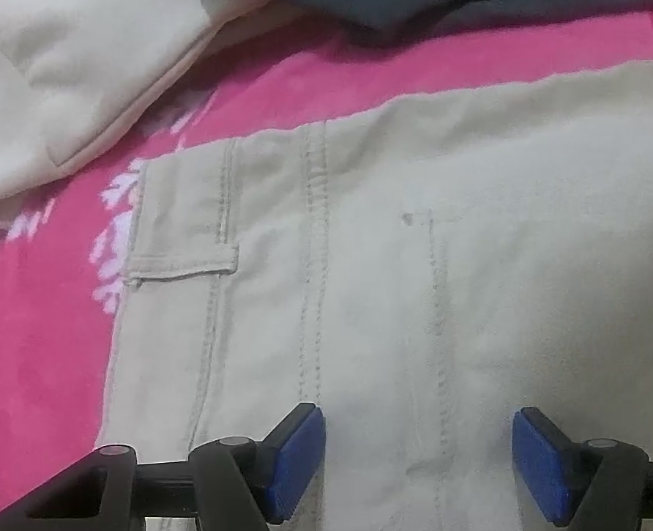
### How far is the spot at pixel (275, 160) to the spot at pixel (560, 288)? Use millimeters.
roughly 112 mm

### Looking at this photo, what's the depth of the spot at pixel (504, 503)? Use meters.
roughly 0.130 m

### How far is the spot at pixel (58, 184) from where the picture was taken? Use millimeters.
roughly 313 mm

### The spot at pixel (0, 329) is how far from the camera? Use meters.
roughly 0.271 m

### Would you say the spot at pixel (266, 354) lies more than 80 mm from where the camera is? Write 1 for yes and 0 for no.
1

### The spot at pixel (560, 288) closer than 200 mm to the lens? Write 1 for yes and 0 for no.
1

